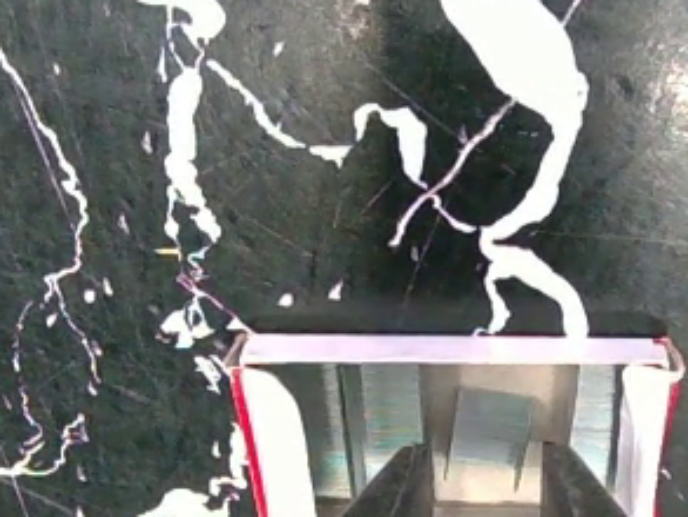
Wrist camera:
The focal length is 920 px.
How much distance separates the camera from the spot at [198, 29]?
13.1 centimeters

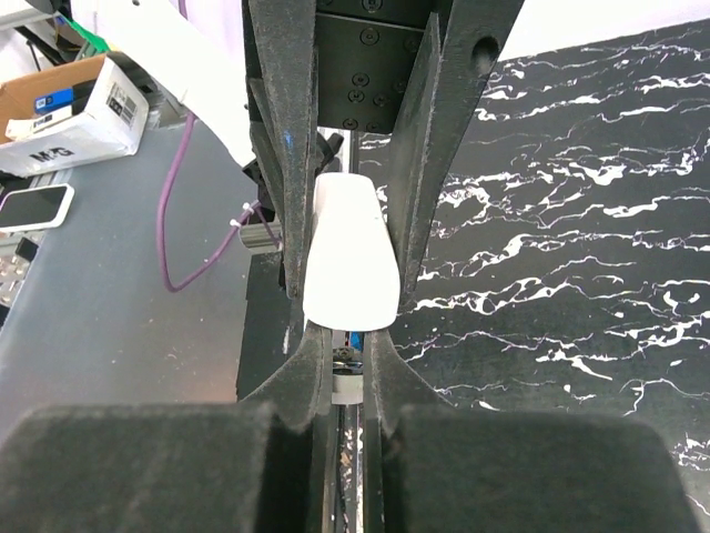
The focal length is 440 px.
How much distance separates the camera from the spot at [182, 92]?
40.4 centimeters

